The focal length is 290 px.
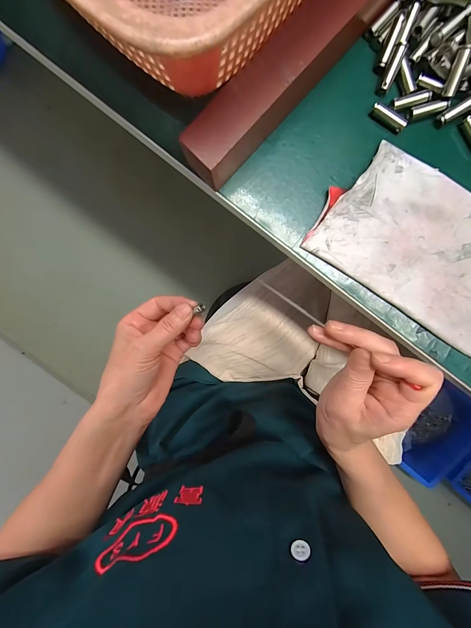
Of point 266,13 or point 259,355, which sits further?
point 259,355

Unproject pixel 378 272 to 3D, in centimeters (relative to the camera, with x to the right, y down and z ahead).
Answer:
(9.8, -2.8, 19.7)

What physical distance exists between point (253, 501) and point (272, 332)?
8.59 inches

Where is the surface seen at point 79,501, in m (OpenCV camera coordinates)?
(-0.128, 0.153, 0.240)

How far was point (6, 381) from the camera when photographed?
78.0cm

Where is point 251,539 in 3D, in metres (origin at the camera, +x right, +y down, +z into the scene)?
(0.009, 0.127, 0.164)

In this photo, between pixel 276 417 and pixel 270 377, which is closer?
pixel 276 417

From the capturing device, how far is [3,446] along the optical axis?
0.78 m

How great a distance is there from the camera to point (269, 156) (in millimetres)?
197

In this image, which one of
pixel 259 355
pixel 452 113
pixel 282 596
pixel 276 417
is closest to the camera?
pixel 282 596

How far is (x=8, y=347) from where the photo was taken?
3.288 feet

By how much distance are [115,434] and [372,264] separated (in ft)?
0.77

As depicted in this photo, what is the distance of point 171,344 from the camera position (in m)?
0.27

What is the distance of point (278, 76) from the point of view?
0.16 m

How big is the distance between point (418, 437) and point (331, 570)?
1.03 m

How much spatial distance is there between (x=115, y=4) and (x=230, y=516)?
0.827 feet

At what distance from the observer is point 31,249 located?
98.8cm

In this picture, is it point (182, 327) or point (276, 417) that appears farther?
point (276, 417)

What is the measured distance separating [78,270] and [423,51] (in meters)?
1.06

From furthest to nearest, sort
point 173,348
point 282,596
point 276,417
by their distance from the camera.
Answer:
point 276,417 → point 173,348 → point 282,596

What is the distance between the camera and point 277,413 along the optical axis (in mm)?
324

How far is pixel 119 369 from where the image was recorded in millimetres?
225

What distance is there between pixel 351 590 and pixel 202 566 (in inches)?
3.00
